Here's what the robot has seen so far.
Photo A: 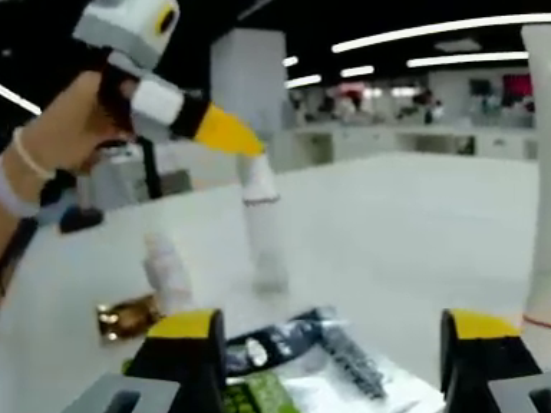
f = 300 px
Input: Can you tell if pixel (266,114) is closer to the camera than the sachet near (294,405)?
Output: No
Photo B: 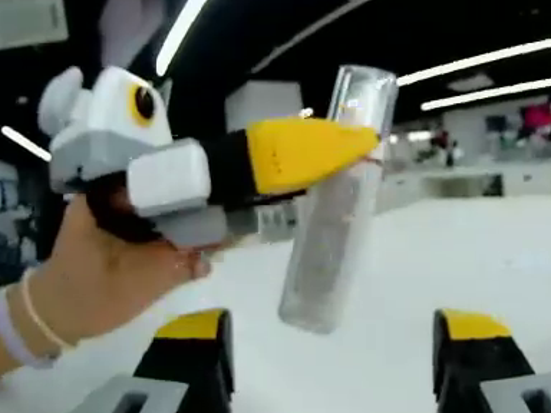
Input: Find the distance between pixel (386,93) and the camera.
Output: Depth: 5 inches.
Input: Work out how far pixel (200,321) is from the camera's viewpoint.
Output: 4 inches, roughly.
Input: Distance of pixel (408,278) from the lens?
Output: It's 14 inches away.
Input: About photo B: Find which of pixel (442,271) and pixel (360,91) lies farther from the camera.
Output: Probably pixel (442,271).
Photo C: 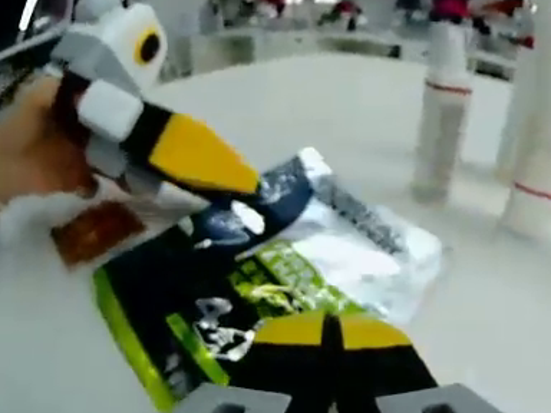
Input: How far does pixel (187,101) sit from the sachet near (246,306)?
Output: Roughly 17 inches in a straight line.
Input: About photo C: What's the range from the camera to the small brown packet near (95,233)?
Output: Somewhere near 7 inches.
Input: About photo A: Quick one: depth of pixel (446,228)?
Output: Roughly 13 inches from the viewpoint.
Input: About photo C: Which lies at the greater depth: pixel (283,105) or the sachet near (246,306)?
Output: pixel (283,105)
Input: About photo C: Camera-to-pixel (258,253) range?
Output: The camera is 6 inches from pixel (258,253).
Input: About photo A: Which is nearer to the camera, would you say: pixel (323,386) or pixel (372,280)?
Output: It's pixel (323,386).
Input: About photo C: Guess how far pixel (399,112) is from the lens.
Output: Looks like 15 inches.
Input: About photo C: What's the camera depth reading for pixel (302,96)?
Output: It's roughly 18 inches from the lens.
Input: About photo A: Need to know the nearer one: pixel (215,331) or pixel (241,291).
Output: Pixel (215,331) sits closer.
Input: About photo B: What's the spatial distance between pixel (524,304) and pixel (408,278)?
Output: approx 7 inches
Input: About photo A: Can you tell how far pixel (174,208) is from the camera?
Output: Looks like 23 inches.
